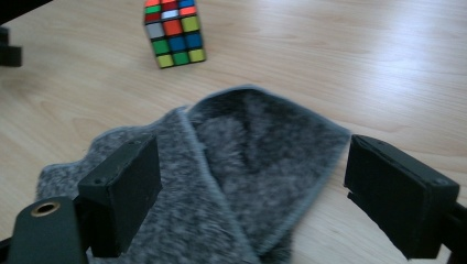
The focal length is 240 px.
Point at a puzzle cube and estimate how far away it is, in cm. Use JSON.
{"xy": [172, 24], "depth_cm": 25.3}
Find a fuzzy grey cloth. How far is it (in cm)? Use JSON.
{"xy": [250, 150], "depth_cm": 18.7}
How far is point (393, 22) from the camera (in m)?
0.30
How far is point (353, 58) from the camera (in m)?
0.26
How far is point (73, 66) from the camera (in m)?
0.31
